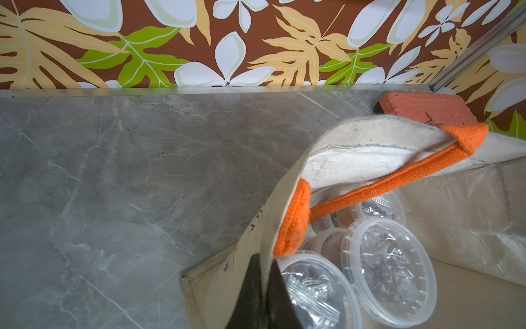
Is the canvas bag near (x=284, y=182) leftward or rightward of the gripper? right
Is the canvas bag near (x=284, y=182) still farther away than 0.9 cm along the line the tool tip is pointing? Yes.
I want to point straight at the canvas bag near (x=284, y=182). In my camera view, up or down? up
